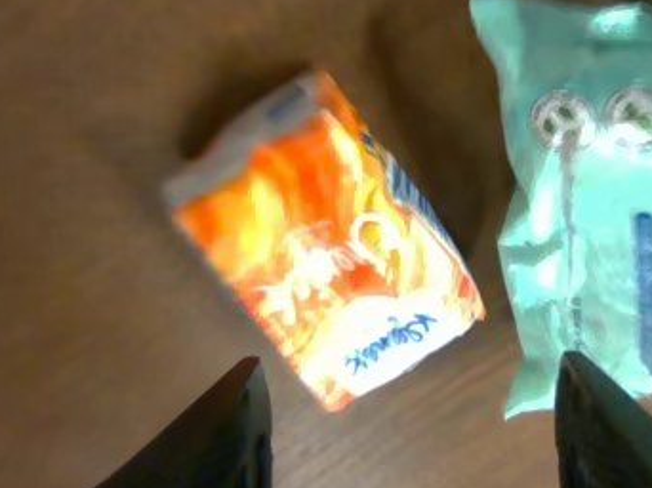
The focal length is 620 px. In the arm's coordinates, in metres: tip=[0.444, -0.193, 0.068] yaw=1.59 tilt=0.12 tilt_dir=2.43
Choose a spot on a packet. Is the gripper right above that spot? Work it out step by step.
Packet: at (304, 214)
Going straight down, the gripper lands at: (392, 231)
Error right in the picture ~ -0.021 m
Error up in the picture ~ 0.004 m
Picture right, in the arm's axes = (cos(yaw), sin(yaw)) = (cos(1.59), sin(1.59)) = (-0.019, 1.000)
Picture up, in the arm's axes = (-sin(yaw), cos(yaw)) = (-1.000, -0.019)
Move = error right * picture right + error up * picture up = -0.021 * (-0.019, 1.000) + 0.004 * (-1.000, -0.019) = (-0.004, -0.021) m
New position = tip + move = (0.444, -0.193) + (-0.004, -0.021) = (0.440, -0.214) m
Length of the move = sqrt((-0.004)**2 + (-0.021)**2) = 0.021 m
Lined up (within 0.02 m)? 0.021 >= 0.02, so no
